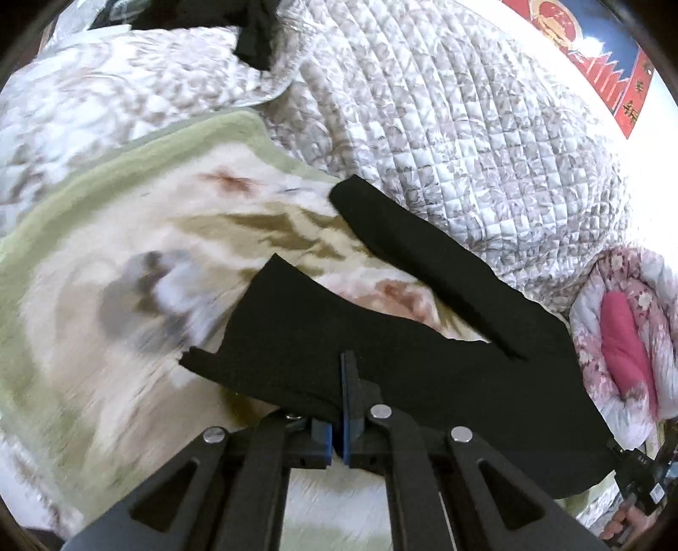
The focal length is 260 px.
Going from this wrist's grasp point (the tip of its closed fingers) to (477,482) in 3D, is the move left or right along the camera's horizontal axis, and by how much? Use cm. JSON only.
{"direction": "right", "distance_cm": 3.7}

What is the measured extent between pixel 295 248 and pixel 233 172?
0.421ft

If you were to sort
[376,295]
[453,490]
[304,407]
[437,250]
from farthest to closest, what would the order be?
[437,250]
[376,295]
[304,407]
[453,490]

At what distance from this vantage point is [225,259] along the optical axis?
186 mm

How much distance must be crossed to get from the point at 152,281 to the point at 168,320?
37mm

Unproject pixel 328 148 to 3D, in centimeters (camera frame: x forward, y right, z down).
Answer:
(39.8, -1.2, -24.5)

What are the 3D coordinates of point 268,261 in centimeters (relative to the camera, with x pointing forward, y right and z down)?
(20.0, -5.3, -2.4)

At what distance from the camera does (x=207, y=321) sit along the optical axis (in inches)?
5.83

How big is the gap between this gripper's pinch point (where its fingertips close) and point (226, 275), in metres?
0.102

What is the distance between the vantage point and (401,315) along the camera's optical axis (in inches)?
10.32

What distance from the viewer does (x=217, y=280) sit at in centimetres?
17.1

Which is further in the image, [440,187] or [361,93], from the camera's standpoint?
[440,187]

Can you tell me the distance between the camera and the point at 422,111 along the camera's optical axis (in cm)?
35.2

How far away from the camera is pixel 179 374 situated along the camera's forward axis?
0.396 ft

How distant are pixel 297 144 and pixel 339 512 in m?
0.492

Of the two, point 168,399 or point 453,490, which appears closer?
point 453,490

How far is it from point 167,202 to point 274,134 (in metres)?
0.289

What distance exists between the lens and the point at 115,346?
0.111 metres

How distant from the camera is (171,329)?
133 millimetres

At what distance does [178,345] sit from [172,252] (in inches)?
3.18

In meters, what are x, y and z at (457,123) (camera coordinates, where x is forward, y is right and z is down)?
(0.359, 0.218, -0.302)

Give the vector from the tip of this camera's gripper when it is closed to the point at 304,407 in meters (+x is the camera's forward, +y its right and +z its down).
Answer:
(-0.051, -0.010, 0.004)

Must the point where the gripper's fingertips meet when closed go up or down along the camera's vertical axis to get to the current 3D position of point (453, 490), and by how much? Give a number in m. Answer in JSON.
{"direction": "down", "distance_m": 0.020}

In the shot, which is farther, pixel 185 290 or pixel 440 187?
pixel 440 187

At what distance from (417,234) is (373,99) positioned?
9.80 inches

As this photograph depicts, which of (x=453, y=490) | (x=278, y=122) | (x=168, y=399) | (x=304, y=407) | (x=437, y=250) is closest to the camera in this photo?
(x=453, y=490)

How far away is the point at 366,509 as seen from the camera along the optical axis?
0.126 meters
